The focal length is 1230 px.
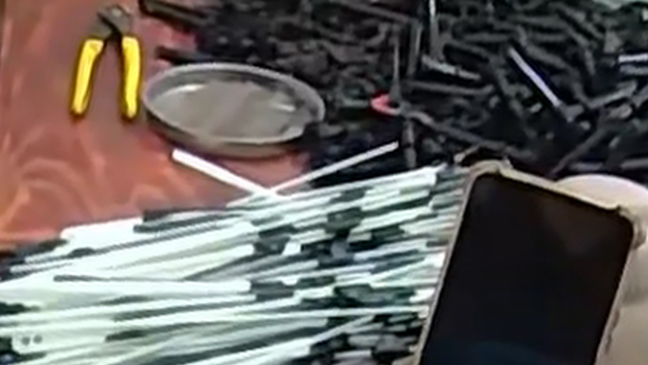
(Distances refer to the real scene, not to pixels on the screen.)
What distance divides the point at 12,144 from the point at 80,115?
0.06 metres

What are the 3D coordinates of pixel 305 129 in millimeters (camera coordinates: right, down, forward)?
(-13, -38, 873)

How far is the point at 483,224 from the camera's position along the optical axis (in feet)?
1.79

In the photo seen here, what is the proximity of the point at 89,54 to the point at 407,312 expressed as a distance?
431mm

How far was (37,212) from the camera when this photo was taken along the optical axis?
2.528ft

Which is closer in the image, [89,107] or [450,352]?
[450,352]

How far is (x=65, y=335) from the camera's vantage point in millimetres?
599

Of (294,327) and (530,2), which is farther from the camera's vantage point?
(530,2)

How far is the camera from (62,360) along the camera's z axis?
1.955 feet

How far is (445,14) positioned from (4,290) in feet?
2.06

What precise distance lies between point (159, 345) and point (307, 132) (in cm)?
29.5

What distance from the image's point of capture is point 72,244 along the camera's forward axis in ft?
2.18

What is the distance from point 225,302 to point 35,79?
38.5 centimetres

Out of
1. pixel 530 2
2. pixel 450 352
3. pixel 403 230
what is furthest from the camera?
pixel 530 2

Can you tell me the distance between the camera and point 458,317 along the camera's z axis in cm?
58.4

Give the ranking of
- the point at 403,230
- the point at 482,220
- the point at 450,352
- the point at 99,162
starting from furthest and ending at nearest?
1. the point at 99,162
2. the point at 403,230
3. the point at 450,352
4. the point at 482,220

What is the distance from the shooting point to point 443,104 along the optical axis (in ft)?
3.00

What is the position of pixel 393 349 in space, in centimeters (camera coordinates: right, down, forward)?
(3.5, 8.5, 63.9)

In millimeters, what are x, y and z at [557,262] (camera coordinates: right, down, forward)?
(102, 35, 553)

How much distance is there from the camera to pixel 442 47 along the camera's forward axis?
1.00 m

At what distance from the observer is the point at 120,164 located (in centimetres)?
83.2

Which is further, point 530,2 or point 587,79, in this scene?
point 530,2

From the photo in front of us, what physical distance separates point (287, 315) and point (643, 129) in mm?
336
